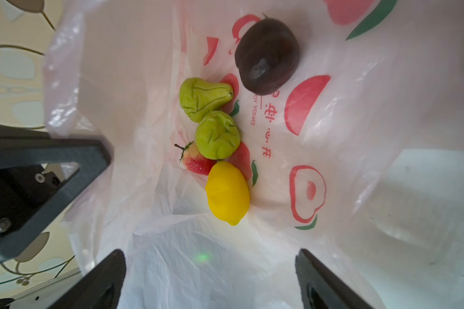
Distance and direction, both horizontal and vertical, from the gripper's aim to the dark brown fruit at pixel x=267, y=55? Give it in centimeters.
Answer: Right by 5 centimeters; up by 9 centimeters.
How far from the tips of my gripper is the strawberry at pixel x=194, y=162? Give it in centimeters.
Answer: 21 centimeters.
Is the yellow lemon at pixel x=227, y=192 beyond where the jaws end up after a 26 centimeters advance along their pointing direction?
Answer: Nope.
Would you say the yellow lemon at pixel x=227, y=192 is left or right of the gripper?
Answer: Right.
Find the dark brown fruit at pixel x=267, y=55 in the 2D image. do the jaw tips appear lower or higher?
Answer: Lower.
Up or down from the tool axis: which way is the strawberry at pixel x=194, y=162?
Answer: Down.
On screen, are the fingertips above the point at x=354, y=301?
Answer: Yep.
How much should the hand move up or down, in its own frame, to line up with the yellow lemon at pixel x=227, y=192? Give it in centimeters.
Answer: Down by 7 centimeters.
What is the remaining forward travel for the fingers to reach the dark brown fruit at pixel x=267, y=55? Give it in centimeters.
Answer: 13 centimeters.
